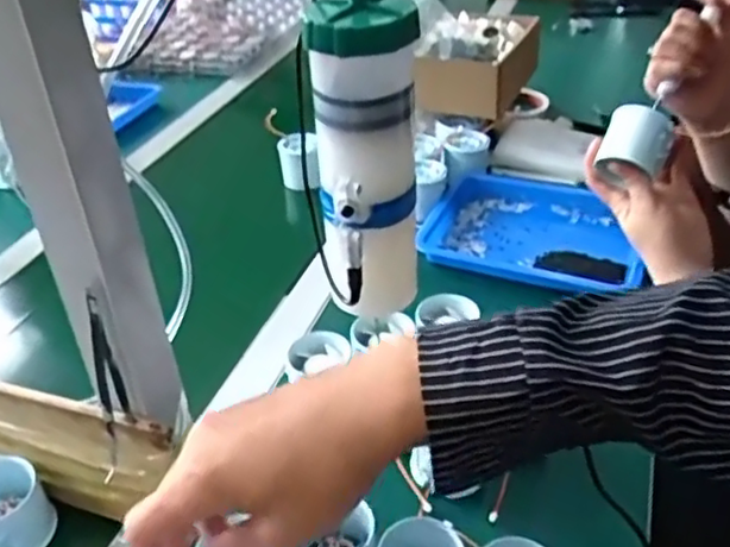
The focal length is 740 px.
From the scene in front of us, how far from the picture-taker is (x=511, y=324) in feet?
1.159

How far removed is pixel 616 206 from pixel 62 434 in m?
0.485

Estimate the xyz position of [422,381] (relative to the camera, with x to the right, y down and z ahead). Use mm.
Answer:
(26, 49, 343)

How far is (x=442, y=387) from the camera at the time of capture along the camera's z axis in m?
0.341

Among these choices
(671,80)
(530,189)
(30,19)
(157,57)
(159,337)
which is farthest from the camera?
(157,57)

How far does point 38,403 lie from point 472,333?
0.299 metres

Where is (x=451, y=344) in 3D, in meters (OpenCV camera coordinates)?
(0.041, 0.033, 0.356)

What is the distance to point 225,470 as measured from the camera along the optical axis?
346 mm

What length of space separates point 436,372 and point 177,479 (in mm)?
130

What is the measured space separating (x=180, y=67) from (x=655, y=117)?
92.5 cm

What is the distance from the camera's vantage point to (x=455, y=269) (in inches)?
30.14

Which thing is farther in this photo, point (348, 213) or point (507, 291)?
point (507, 291)

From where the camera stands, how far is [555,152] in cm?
90.5

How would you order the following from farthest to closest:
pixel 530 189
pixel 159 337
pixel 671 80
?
pixel 530 189 → pixel 671 80 → pixel 159 337

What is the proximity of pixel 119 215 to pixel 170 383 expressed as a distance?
0.118 meters

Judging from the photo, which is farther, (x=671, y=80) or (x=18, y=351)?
(x=18, y=351)

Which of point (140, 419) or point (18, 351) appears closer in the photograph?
point (140, 419)

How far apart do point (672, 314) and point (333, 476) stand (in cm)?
17.3

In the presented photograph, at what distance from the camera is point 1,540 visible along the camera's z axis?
501 mm

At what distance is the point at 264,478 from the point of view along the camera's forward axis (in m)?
0.346

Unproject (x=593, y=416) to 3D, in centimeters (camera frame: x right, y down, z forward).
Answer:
(10.4, 6.5, 34.5)

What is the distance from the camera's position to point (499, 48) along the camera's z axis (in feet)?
3.108

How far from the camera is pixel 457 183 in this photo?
34.19 inches
